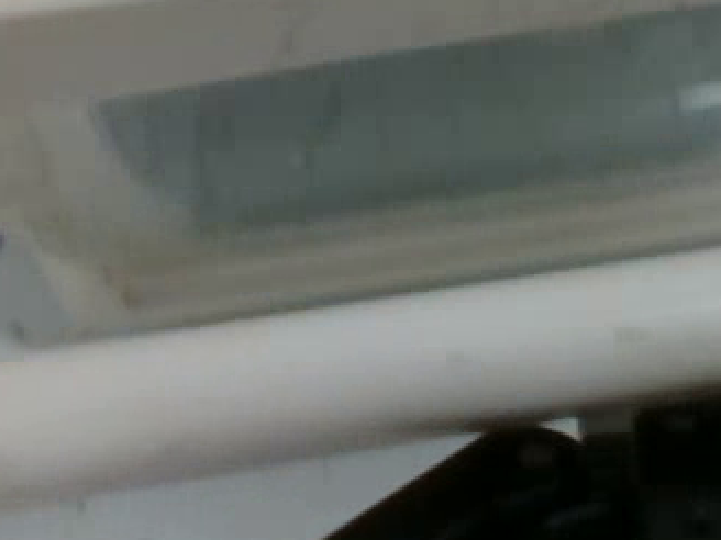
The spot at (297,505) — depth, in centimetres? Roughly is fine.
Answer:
It's 40 cm away.
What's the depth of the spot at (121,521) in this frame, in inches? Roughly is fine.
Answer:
About 16 in from the camera.
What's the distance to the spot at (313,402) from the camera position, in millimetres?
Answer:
It's 132 mm away.
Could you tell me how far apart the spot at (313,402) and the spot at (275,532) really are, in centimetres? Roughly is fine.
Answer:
Somewhere around 27 cm.
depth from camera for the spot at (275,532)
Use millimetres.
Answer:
It's about 395 mm away.
